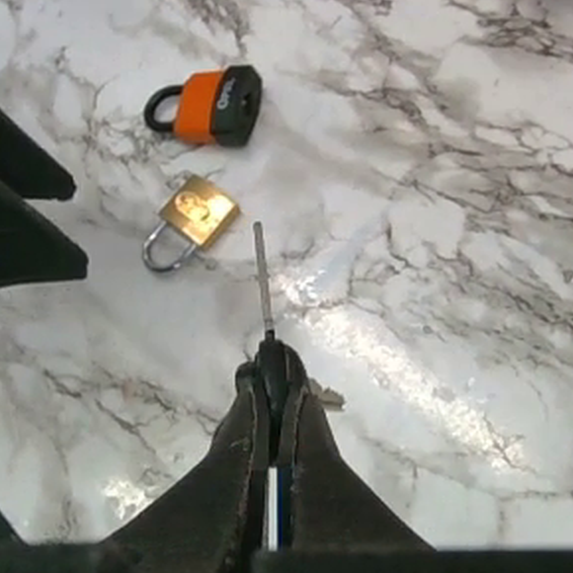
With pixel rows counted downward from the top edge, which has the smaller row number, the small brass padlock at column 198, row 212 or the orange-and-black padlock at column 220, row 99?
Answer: the orange-and-black padlock
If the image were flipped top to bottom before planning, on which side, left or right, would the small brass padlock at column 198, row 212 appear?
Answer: left
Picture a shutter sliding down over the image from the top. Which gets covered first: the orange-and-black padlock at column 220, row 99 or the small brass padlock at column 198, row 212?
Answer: the orange-and-black padlock
